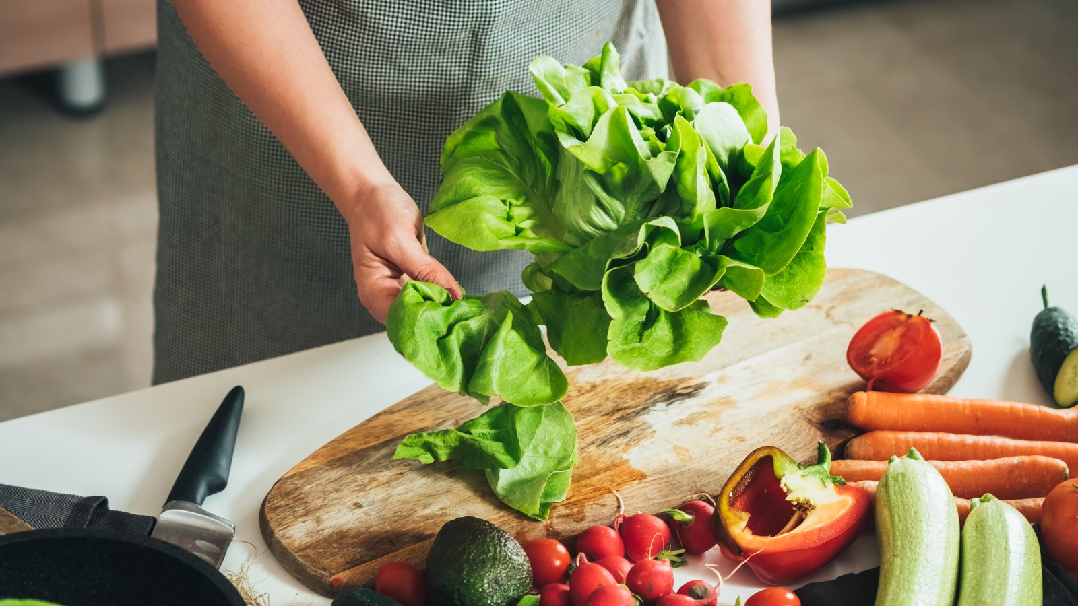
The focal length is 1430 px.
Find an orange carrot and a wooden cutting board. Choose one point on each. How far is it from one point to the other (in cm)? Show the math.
Orange carrot: at (975, 475), depth: about 93.3 cm
Wooden cutting board: at (616, 437), depth: about 97.6 cm
Offset across the image: about 23.4 cm
Depth offset = 97.6 - 93.3 = 4.3 cm
Distance = sqrt(offset across the image^2 + depth offset^2) = sqrt(23.4^2 + 4.3^2) = 23.8 cm
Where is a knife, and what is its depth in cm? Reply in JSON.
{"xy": [202, 485], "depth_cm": 90.7}
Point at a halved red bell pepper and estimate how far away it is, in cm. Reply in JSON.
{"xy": [787, 514], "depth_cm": 89.7}
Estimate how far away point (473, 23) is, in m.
1.06
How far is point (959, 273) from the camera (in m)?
1.12
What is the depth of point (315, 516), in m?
0.91
